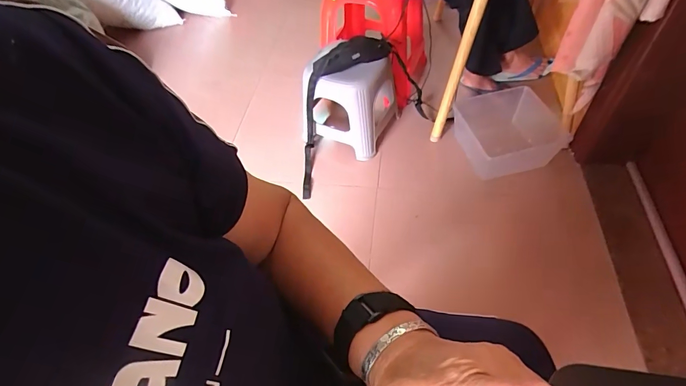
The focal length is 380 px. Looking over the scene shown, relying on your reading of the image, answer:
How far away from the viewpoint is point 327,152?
148.5 centimetres

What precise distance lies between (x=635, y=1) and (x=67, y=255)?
1222mm

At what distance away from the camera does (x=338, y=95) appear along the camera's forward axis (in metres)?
1.265

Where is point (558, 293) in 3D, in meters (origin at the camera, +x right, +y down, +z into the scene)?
(0.645, 0.299, 1.134)

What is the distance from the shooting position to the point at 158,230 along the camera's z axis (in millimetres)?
201

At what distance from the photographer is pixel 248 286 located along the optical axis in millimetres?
255

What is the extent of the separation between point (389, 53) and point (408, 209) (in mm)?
539

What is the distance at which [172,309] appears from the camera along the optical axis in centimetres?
19.8

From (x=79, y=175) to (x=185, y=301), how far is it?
81mm

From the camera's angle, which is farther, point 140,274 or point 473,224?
point 473,224

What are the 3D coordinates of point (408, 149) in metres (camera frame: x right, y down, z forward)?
(0.250, -0.167, 1.448)

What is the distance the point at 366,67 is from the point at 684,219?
1053 millimetres

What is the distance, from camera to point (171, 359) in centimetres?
19.0

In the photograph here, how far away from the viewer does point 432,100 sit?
1.630m

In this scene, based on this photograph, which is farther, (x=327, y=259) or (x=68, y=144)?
(x=327, y=259)

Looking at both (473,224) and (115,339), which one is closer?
(115,339)

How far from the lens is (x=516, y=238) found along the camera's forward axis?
1235 mm

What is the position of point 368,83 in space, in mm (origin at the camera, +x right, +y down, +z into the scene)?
(90, -391, 1360)

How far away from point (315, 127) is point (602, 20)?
0.920 meters

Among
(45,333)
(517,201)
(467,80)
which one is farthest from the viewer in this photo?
(467,80)

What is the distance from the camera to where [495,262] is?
48.50 inches

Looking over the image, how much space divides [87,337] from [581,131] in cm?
154.5

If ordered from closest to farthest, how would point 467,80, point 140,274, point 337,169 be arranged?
point 140,274 → point 337,169 → point 467,80
